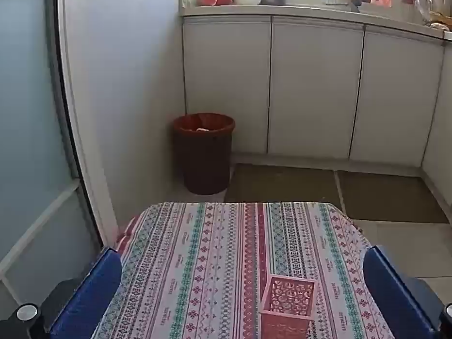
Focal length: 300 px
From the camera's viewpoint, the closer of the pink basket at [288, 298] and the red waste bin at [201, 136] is the pink basket.
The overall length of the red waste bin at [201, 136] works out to 37.6 cm.
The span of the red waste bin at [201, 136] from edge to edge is 24.4 cm.
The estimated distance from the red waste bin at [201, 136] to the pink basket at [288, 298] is 81.9 cm.
